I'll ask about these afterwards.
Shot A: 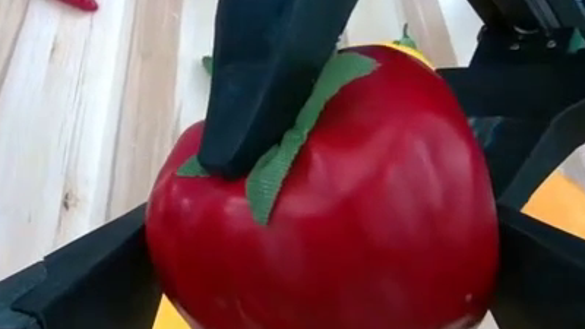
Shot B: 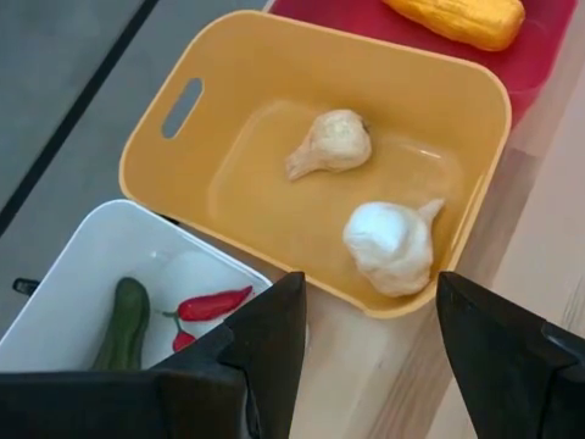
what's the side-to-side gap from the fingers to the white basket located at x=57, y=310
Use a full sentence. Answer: The left/right displacement of the white basket located at x=57, y=310 relative to the tool tip is 17.5 centimetres to the left.
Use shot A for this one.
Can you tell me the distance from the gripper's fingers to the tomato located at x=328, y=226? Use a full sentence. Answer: From the end effector fingertips to the tomato located at x=328, y=226 it is 4.3 centimetres.
